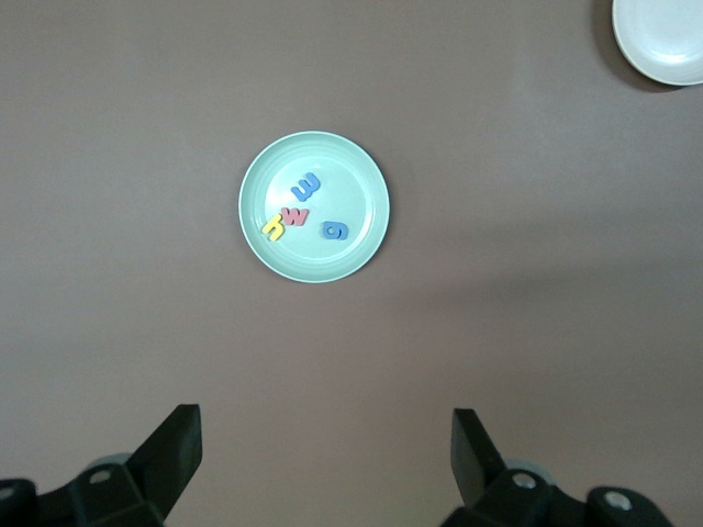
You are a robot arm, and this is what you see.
Project the fingertip-to-yellow hooked letter vector onto the approach axis: how long is it, in m? Answer: 0.43 m.
What's the end-effector-frame vertical offset between the gripper's line and the green plate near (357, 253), in m? Answer: 0.05 m up.
What's the lateral misalignment of the yellow hooked letter relative to the jaws, in m? Answer: 0.10 m to the left.
in gripper-cam coordinates, is the yellow hooked letter an up move or a down move? Answer: Up.
Would the gripper still be short of the green plate after advancing 0.2 m in the direction it points? Answer: Yes.
